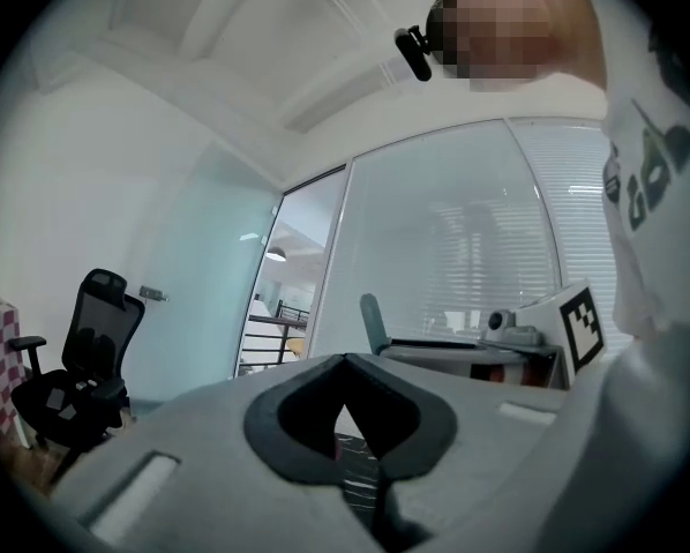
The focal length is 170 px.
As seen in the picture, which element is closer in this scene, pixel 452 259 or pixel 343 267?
pixel 452 259

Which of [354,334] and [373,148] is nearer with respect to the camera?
[354,334]

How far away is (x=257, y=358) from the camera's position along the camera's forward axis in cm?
183.8

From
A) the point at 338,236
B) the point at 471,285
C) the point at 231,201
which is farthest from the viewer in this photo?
the point at 231,201

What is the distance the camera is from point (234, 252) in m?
1.40

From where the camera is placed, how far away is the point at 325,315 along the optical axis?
3.075 feet

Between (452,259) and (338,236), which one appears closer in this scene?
(452,259)

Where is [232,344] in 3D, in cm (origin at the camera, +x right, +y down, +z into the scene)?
(-103.2, 63.2, 138.7)

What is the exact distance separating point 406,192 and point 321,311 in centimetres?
81.4

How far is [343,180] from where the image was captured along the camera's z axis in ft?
3.94

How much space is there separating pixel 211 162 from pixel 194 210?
0.47 m

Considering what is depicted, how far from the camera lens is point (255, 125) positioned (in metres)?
1.47

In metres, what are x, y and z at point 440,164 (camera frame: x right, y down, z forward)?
(0.526, -0.617, 0.791)

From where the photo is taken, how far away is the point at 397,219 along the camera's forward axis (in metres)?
0.85

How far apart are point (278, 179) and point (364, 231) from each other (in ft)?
4.71

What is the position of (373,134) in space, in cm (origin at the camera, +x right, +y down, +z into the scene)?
(23.2, -116.1, 117.6)

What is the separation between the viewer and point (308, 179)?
1.51m

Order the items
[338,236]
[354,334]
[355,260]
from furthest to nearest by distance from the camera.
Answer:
[338,236] > [355,260] > [354,334]

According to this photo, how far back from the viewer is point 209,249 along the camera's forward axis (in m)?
1.21

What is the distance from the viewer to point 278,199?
174.1 cm

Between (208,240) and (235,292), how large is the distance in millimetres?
512

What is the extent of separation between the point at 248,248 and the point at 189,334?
901 mm

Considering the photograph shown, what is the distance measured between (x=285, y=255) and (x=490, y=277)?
354.3 centimetres
